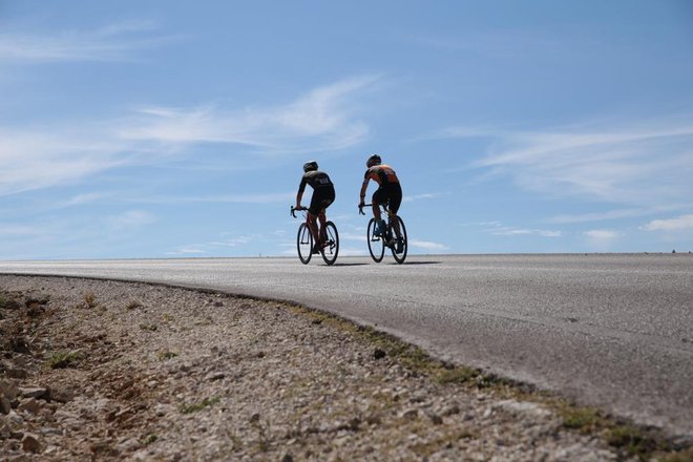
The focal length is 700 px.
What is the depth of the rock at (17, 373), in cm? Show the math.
Edge pixels: (4, 372), (27, 373)
Actual span ≈ 23.9 cm
Span in the image = sqrt((27 - 4)^2 + (373 - 372)^2) = 23 px
Depth = focal length * actual span / span in the image = 700 * 23.9 / 23 = 727.4 cm
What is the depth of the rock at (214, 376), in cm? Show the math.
Edge pixels: (205, 379), (225, 374)
Actual span ≈ 16.5 cm
Span in the image = sqrt((225 - 205)^2 + (379 - 374)^2) = 21 px
Depth = focal length * actual span / span in the image = 700 * 16.5 / 21 = 550.0 cm
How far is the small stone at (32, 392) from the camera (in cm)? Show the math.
Edge pixels: (19, 392), (48, 392)
Actual span ≈ 27.0 cm
Span in the image = 48 - 19 = 29 px
Depth = focal length * actual span / span in the image = 700 * 27.0 / 29 = 651.7 cm
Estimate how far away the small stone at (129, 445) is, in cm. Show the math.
Edge pixels: (118, 450), (140, 441)
Actual span ≈ 16.4 cm
Span in the image = sqrt((140 - 118)^2 + (450 - 441)^2) = 24 px
Depth = focal length * actual span / span in the image = 700 * 16.4 / 24 = 478.3 cm
